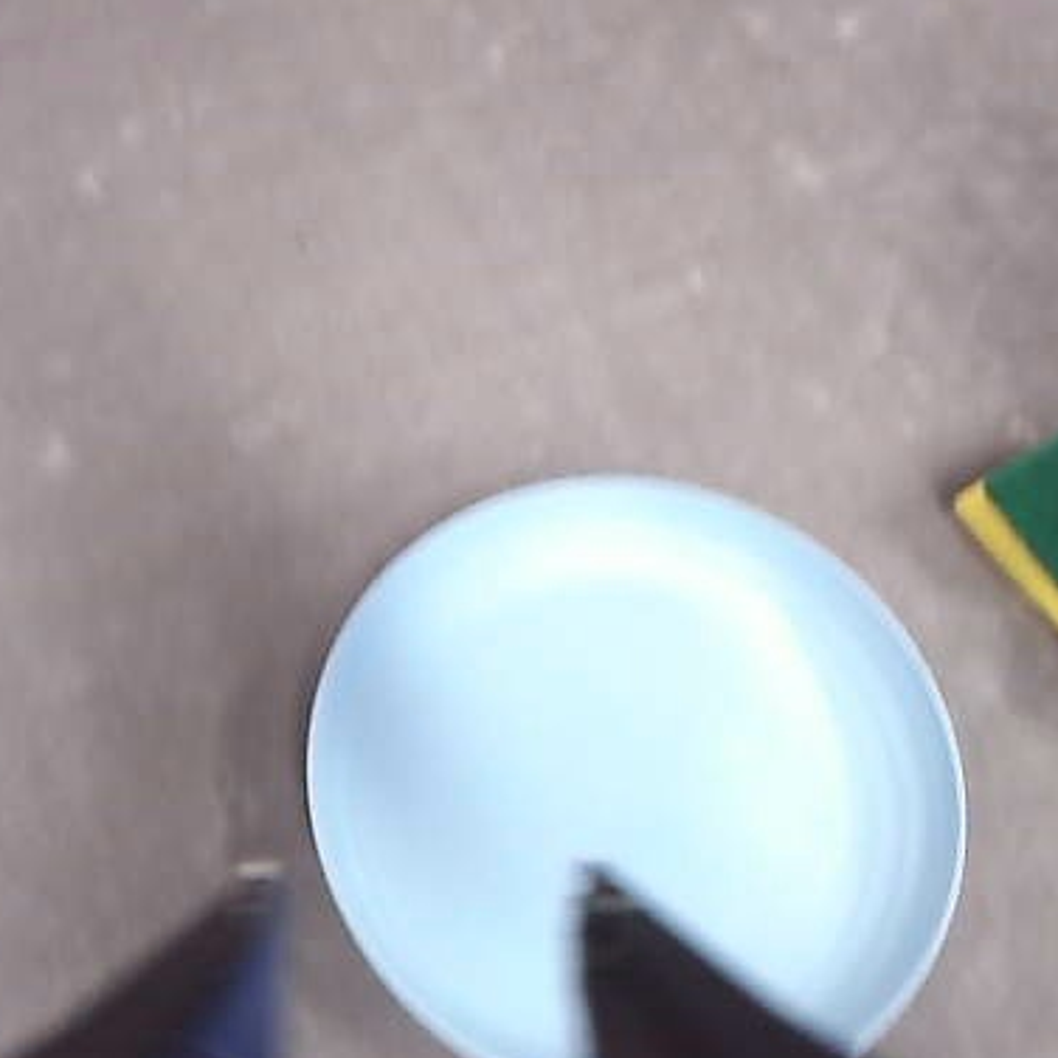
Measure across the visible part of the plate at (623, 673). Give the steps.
Real span ≈ 20.7 cm
Edges: (317, 833), (949, 726)
Span in the image = √((949 - 317)² + (833 - 726)²) = 641 px
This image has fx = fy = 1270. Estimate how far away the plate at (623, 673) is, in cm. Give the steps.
Depth = focal length × real span / span in the image = 1270 × 20.7 / 641 = 41.0 cm
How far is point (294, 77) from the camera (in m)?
0.55
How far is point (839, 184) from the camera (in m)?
0.53
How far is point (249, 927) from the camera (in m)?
0.11
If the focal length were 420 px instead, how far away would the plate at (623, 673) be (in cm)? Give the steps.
Depth = focal length × real span / span in the image = 420 × 20.7 / 641 = 13.6 cm
